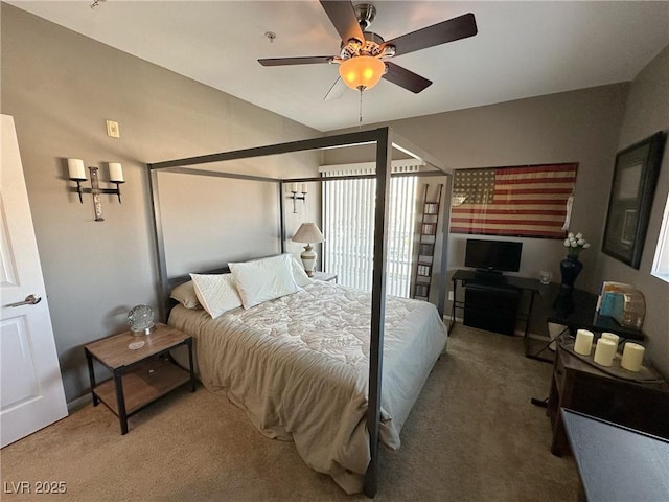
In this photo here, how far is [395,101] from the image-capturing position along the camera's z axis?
308 cm

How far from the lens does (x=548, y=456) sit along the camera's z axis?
1.69 m

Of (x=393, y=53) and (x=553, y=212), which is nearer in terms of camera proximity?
(x=393, y=53)

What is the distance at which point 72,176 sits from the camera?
6.08ft

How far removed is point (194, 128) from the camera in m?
2.65

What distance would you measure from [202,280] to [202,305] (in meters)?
0.22

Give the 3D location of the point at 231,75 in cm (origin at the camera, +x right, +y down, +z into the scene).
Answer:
(-95, -162, 251)

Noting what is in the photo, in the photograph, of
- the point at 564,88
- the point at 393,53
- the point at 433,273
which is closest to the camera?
the point at 393,53

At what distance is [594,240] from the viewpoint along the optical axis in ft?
9.32

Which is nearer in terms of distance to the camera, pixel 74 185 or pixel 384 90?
pixel 74 185

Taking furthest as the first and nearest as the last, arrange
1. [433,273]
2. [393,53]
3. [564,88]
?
[433,273], [564,88], [393,53]

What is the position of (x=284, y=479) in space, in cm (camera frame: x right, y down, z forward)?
(-28, 128, 152)

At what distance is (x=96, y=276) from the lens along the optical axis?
2.12m

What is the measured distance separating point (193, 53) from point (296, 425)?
2822 millimetres

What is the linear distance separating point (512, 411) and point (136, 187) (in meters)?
3.51

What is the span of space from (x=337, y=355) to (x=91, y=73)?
105 inches

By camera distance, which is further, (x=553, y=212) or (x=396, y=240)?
(x=396, y=240)

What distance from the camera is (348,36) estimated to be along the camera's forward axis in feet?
4.75

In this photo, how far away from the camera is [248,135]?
316 cm

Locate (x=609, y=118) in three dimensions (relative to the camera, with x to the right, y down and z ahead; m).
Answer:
(2.67, -1.28, 2.63)

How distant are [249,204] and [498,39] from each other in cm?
275

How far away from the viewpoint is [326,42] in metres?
1.99

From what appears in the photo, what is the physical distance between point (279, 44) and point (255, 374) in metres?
2.41
